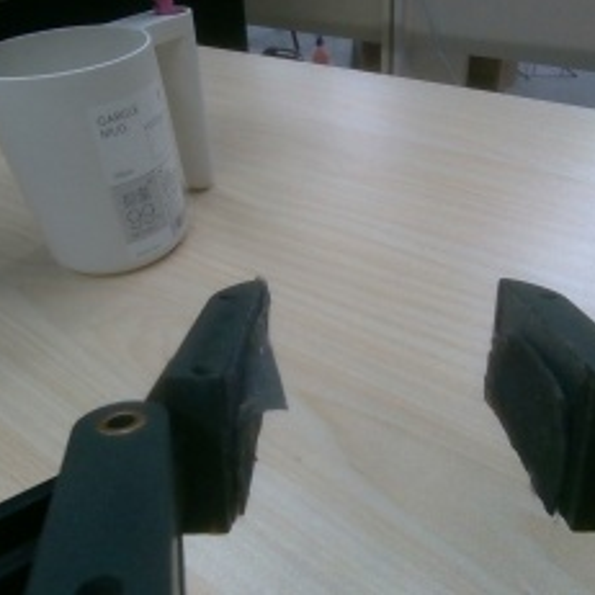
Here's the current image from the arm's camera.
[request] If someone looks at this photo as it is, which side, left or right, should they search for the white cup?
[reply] left
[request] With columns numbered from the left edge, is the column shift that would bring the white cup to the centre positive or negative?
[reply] positive
